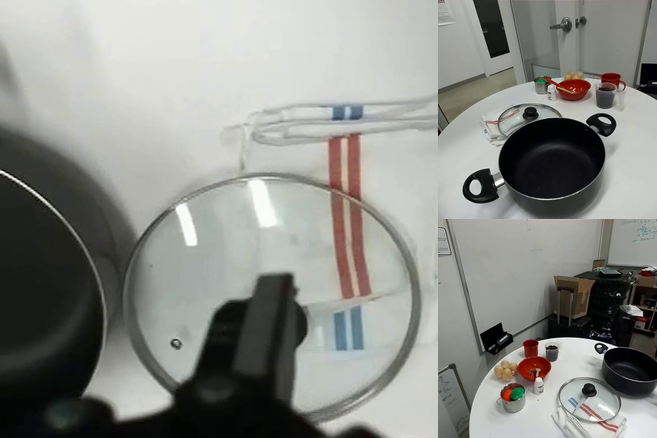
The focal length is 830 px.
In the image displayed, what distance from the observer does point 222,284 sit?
2.357 ft

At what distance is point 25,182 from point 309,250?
0.219m

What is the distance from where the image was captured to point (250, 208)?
0.666 metres

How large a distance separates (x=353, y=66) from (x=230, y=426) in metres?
0.571

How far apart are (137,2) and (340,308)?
29.6 cm

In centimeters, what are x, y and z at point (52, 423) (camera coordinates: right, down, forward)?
(-2.0, 2.6, 10.9)

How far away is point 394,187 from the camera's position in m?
0.638

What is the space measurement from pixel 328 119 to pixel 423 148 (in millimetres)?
80

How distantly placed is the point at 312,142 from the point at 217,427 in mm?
532

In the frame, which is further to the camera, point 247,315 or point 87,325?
point 87,325

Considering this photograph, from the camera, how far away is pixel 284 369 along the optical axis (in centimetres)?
13.1

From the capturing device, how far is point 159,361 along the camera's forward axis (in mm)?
743

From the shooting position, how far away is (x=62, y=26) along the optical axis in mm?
661

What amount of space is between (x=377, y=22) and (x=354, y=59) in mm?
34

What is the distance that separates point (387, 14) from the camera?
25.04 inches

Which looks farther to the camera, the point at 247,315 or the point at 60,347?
the point at 60,347

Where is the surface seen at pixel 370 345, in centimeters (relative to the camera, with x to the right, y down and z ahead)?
(13.3, 11.2, 71.9)

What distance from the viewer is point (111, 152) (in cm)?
69.0

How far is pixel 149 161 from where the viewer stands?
690 mm

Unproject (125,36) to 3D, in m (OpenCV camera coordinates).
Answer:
(-0.069, -0.140, 0.660)

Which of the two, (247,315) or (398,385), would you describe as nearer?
(247,315)
